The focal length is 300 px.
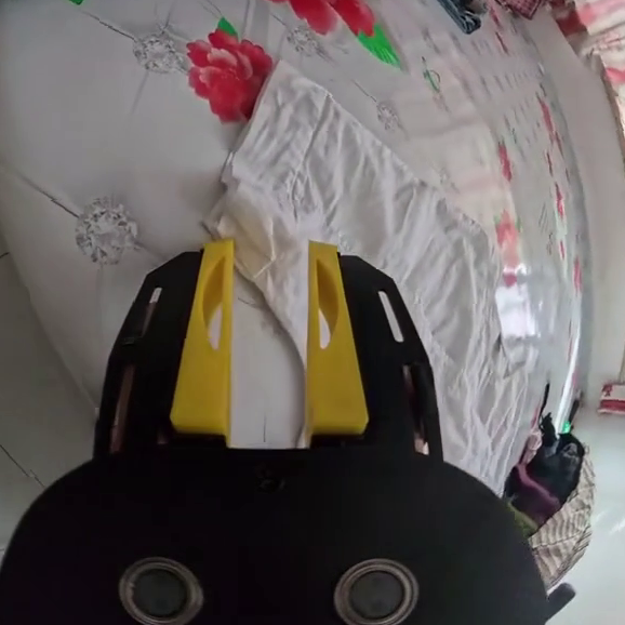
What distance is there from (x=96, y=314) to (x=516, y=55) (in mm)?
1663

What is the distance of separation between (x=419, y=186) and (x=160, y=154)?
0.30 metres

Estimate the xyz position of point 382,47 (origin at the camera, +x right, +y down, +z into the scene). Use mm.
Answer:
(110, -352, 309)

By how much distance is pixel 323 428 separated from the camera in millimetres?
70

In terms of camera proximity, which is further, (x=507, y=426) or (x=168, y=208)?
(x=507, y=426)

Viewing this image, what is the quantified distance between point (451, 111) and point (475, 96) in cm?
17.5

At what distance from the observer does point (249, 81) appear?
0.21m

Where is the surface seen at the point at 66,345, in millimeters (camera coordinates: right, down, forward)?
(-162, 31, 165)

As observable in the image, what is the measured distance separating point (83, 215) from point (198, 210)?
0.262 feet

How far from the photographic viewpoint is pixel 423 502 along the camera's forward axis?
53 mm

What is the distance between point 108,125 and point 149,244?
0.293ft

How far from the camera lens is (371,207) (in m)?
0.31

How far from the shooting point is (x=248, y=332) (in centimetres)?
23.2

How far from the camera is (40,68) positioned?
0.347ft

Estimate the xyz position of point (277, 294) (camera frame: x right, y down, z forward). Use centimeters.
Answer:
(-2.8, -1.4, 24.5)

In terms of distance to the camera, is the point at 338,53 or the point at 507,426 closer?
the point at 338,53

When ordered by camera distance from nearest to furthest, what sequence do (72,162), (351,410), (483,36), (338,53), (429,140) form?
(351,410) → (72,162) → (338,53) → (429,140) → (483,36)

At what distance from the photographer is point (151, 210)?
17.7 cm

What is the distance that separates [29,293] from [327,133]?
0.941ft

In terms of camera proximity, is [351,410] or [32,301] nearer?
[351,410]

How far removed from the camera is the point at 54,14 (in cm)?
9.5

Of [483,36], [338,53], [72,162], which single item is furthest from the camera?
[483,36]

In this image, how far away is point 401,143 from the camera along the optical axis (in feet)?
1.10
